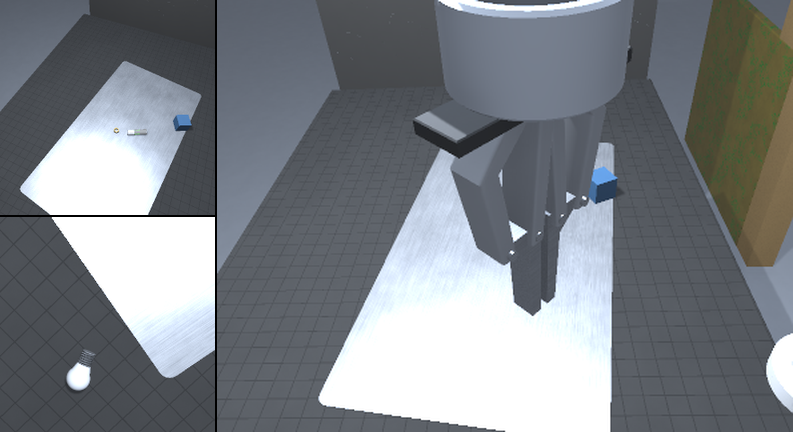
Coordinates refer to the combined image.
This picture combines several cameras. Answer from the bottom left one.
Operator: Estimate the distance from the camera to the bulb located at <80, 371>. In mm, please.
Robot: 358
Operator: So how far is the spot at <124, 355> from the bulb located at <80, 371>? In mm, please.
Robot: 44
Operator: 500 mm: is the spot at <166, 391> farther than that from the camera? Reply YES or NO.
Robot: NO
Operator: How far off is the spot at <109, 417> from whoever took this picture? In mm, please.
Robot: 384
